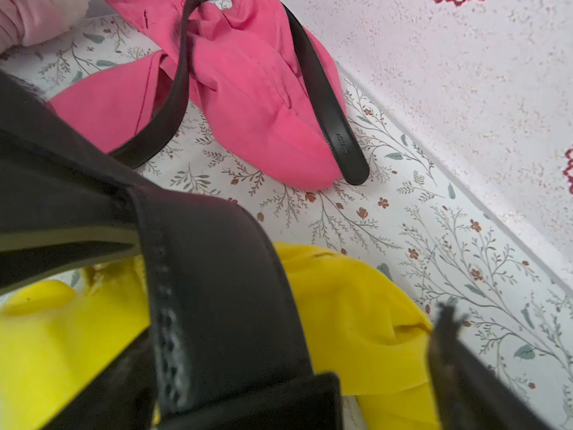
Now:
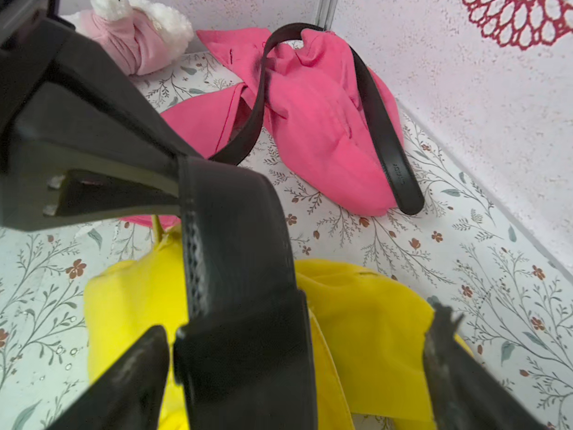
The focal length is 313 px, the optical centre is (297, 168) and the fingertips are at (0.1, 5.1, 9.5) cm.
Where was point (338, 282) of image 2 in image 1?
[297, 268]
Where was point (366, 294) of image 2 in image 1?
[325, 277]
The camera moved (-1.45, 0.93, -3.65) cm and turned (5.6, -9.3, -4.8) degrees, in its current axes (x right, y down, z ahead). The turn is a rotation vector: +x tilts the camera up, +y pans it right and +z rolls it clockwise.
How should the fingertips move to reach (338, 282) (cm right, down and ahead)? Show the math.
Same point in image 1: (297, 268)
Lens distortion: small
Without the rotation = (297, 268) rotated by (-5.6, 9.3, 4.8) degrees = (339, 306)
Disparity in y = 306 - 282 = 24 px
Pixels from centre = 306 - 168 = 138 px
Depth = (focal length * move down - pixels from centre * move ahead) / disparity = (313 * 0.93 - 138 * (-3.65)) / 24 = (291.09 - (-503.7)) / 24 = 794.79 / 24 = 33.1 cm
Right of the camera ≈ 4.4 cm
Down from the camera ≈ 11.3 cm
Offset = (right, down, depth) - fingertips = (4.4, 11.3, 33.1) - (0.1, 5.1, 9.5) = (4.3, 6.2, 23.6) cm
Between the fingers? no
